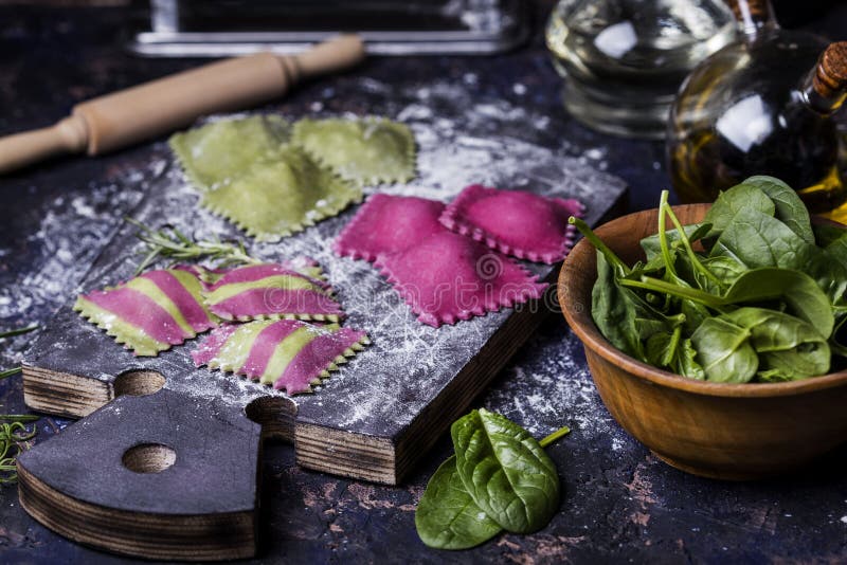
How far from the camera would you say the green spinach ravioli seen at (281, 196) is?
0.708 m
What depth does the camera see the rosemary sprig seen at (186, 248) at?
0.676 m
Please report the distance between the lens and the pink beet ravioli seen at (281, 351).
0.597 m
